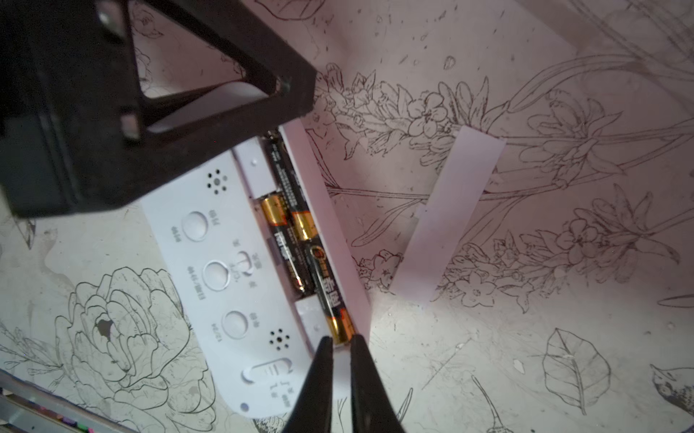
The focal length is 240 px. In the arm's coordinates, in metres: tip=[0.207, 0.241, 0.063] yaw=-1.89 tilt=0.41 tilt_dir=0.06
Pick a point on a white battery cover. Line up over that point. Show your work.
White battery cover: at (447, 214)
Where the gripper would land: (347, 332)
Offset right in the picture ≈ 0.050 m
Offset up in the picture ≈ 0.047 m
Picture right, in the arm's axes = (cos(yaw), sin(yaw)) = (cos(-1.89), sin(-1.89)) = (-0.314, -0.949)
Picture up, in the arm's axes = (-sin(yaw), cos(yaw)) = (0.949, -0.314)
Move = offset right · picture right + offset up · picture up = 0.050 · (-0.314, -0.949) + 0.047 · (0.949, -0.314) = (0.029, -0.062) m
New position = tip + move = (0.207, 0.241) + (0.029, -0.062) = (0.236, 0.179) m
Distance to move = √(0.029² + (-0.062)²) = 0.068 m
Lined up already (within 0.02 m)? 0.068 ≥ 0.02, so no
